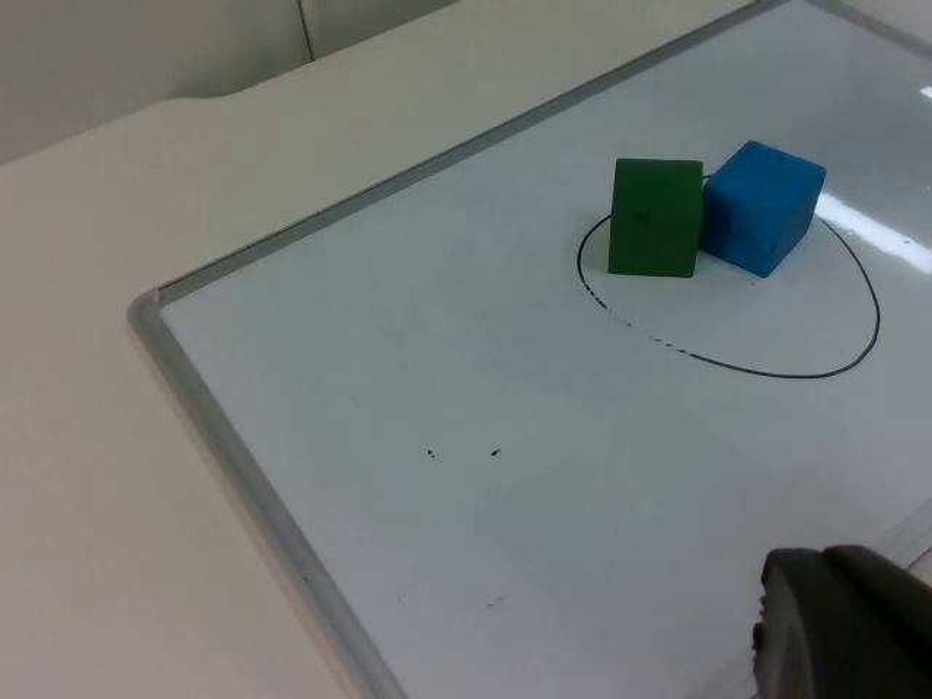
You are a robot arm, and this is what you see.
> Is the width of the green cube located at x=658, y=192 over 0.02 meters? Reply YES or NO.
YES
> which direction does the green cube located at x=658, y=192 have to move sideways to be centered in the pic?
left
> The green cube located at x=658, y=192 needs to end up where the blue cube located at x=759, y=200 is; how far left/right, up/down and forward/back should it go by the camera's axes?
right by 0.054 meters, down by 0.006 meters, back by 0.007 meters
